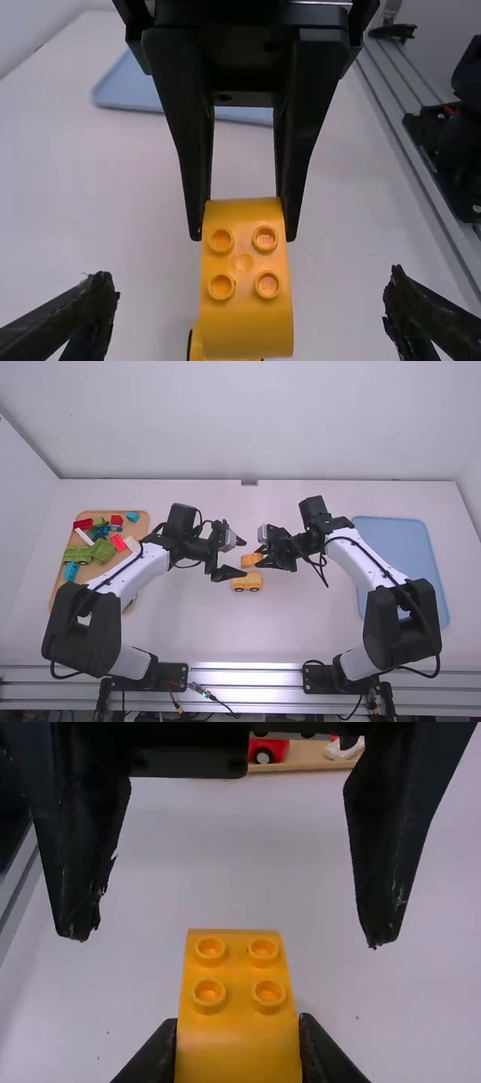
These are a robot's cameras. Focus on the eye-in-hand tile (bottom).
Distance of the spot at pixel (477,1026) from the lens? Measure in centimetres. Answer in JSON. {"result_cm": 26.0}
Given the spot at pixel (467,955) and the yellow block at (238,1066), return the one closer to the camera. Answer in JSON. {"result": "yellow block at (238,1066)"}
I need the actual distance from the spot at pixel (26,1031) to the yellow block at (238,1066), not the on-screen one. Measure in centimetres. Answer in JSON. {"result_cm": 27.6}
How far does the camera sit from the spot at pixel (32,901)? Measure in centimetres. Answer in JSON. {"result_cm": 35.3}
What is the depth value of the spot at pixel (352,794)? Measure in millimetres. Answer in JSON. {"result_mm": 134}
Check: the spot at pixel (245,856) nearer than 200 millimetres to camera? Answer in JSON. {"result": false}
